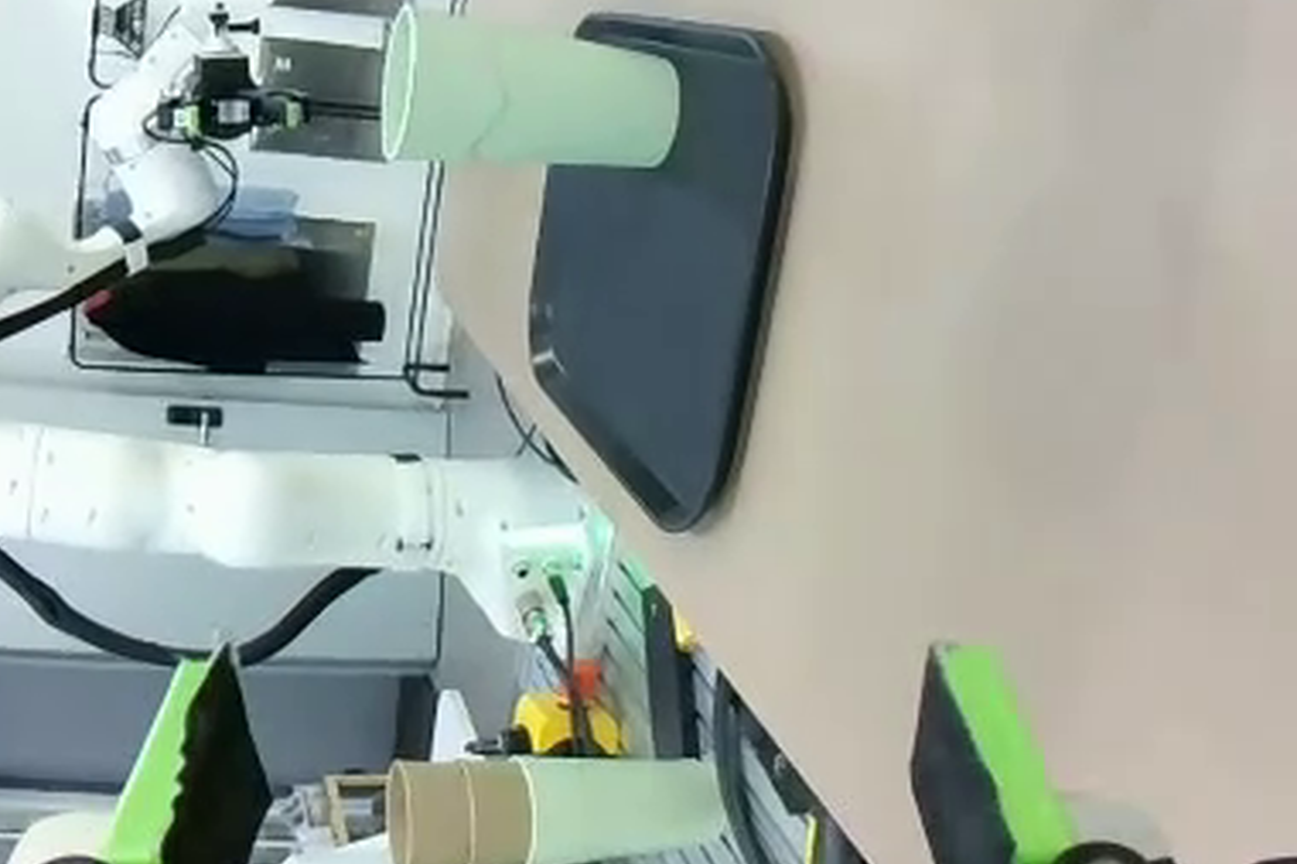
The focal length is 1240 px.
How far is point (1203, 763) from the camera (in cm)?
31.0
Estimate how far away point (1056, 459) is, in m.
0.387
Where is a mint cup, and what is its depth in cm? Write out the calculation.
Pixel: (479, 90)
Edge pixels: (383, 82), (676, 99)
Size in pixels = √((676 − 383)² + (99 − 82)²) = 293 px
True size ≈ 16.7 cm
Distance = focal length × true size / size in pixels = 1240 × 16.7 / 293 = 70.7 cm
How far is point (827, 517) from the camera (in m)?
0.521
